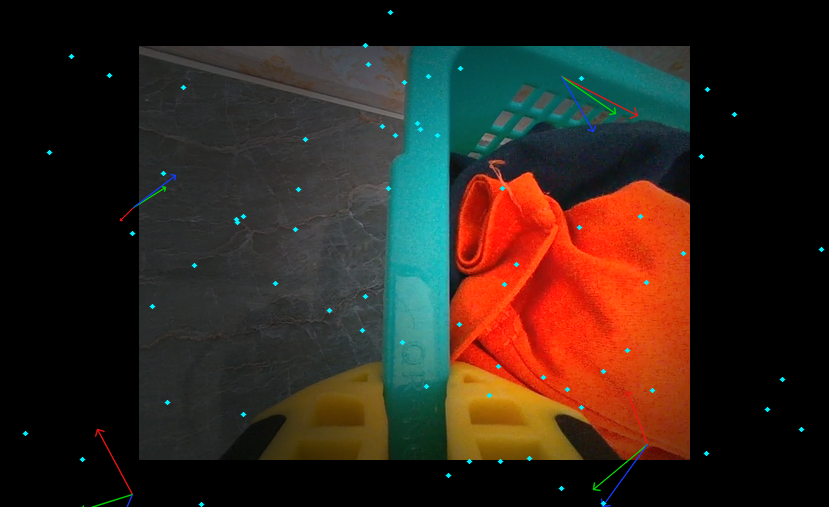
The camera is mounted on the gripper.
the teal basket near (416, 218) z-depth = 3 inches
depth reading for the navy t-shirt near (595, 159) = 4 inches
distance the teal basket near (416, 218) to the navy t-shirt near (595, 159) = 3 inches
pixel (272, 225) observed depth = 7 inches
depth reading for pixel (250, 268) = 7 inches
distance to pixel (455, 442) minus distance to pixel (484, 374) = -1 inch
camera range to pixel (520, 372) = 4 inches
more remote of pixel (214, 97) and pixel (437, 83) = pixel (214, 97)
